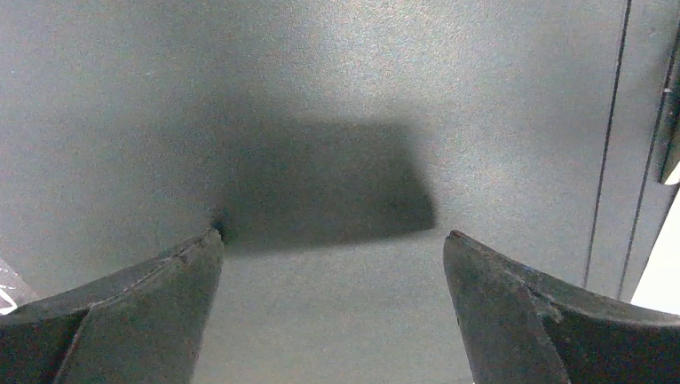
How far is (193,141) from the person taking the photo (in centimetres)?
12.9

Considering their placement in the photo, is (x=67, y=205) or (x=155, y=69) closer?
(x=155, y=69)

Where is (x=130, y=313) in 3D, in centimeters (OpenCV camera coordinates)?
(-4.7, 2.7, 8.4)

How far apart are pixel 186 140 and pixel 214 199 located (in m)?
0.03

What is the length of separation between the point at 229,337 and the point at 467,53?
0.520 ft

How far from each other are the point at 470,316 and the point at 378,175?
5.8cm

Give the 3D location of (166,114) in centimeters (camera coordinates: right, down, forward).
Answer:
(-5.6, -2.5, 12.4)

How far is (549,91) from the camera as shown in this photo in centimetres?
13.4

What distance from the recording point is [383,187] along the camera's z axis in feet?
0.48

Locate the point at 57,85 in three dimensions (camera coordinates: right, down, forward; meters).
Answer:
(-0.086, -0.032, 0.115)

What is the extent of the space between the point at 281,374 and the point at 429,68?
0.17 metres

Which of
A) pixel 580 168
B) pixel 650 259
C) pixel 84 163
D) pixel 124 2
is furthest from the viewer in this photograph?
pixel 650 259

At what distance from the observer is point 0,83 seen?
4.45 inches

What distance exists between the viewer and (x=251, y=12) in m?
0.11

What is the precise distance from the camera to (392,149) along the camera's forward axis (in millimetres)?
139

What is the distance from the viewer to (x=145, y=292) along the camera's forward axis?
9.1 cm

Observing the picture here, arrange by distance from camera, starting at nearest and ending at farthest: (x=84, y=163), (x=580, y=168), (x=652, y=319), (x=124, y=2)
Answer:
1. (x=652, y=319)
2. (x=124, y=2)
3. (x=84, y=163)
4. (x=580, y=168)

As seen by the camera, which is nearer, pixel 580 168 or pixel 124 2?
pixel 124 2

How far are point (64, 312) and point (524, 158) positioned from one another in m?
0.15

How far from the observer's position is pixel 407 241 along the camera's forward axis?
0.16 meters

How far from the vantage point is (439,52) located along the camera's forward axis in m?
0.12

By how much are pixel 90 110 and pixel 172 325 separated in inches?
2.85

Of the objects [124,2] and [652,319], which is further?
[124,2]
